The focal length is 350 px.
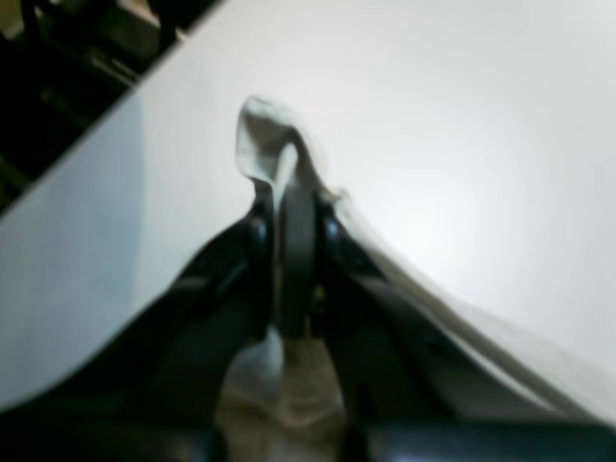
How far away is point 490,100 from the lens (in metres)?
0.241

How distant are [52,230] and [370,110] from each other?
23.1 cm

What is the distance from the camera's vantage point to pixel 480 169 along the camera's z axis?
22.4 centimetres

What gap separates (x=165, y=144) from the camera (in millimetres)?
242

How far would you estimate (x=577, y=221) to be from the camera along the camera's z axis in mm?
208

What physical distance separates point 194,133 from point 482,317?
8.44 inches

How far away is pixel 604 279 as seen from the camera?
19.5 centimetres

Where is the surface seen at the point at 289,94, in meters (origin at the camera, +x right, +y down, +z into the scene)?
(-0.014, -0.097, 0.248)

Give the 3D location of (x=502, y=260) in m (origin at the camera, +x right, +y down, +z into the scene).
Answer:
(0.108, 0.017, 0.202)

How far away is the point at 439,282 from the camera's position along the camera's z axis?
19.8 cm

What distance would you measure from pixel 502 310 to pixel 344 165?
0.398 feet

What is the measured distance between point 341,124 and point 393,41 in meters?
0.082

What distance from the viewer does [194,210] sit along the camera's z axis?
0.734 feet

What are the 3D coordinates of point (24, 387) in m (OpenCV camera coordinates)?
(-0.160, 0.089, 0.184)

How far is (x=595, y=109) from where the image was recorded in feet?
0.772

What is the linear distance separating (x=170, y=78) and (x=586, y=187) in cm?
28.7

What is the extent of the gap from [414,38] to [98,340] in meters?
0.293

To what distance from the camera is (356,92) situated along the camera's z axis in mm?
247
